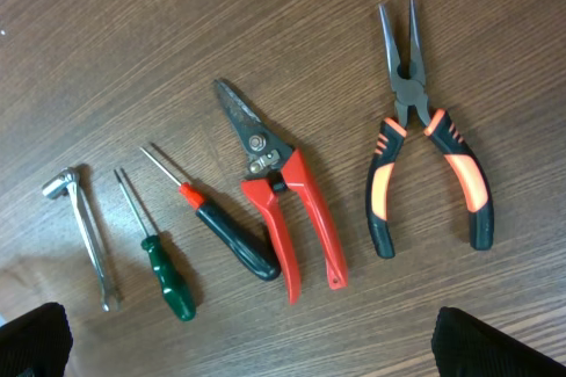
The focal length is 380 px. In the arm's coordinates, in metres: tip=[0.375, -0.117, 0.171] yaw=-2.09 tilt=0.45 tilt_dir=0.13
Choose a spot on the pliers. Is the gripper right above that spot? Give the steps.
Pliers: at (280, 173)
Going straight down, the gripper lands at: (321, 220)
Gap right in the picture ≈ -0.031 m
Gap up in the picture ≈ 0.031 m
Picture right, in the arm's axes = (cos(yaw), sin(yaw)) = (cos(-2.09), sin(-2.09)) = (-0.496, -0.868)
Picture up, in the arm's axes = (-sin(yaw), cos(yaw)) = (0.868, -0.496)
Move = gap right × picture right + gap up × picture up = -0.031 × (-0.496, -0.868) + 0.031 × (0.868, -0.496) = (0.042, 0.012) m
Goal = tip + move = (0.375, -0.117) + (0.042, 0.012) = (0.417, -0.105) m
Distance to move = √(0.042² + 0.012²) = 0.044 m
Lined up (within 0.02 m)? 0.044 ≥ 0.02, so no
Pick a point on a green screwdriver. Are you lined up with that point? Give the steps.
Green screwdriver: at (176, 292)
Going straight down, the gripper lands at: (321, 220)
Gap right in the picture ≈ -0.110 m
Gap up in the picture ≈ -0.064 m
Picture right, in the arm's axes = (cos(yaw), sin(yaw)) = (cos(-2.09), sin(-2.09)) = (-0.496, -0.868)
Picture up, in the arm's axes = (-sin(yaw), cos(yaw)) = (0.868, -0.496)
Move = gap right × picture right + gap up × picture up = -0.110 × (-0.496, -0.868) + (-0.064) × (0.868, -0.496) = (-0.001, 0.127) m
Goal = tip + move = (0.375, -0.117) + (-0.001, 0.127) = (0.374, 0.010) m
Distance to move = √((-0.001)² + 0.127²) = 0.127 m
Lined up (within 0.02 m)? 0.127 ≥ 0.02, so no
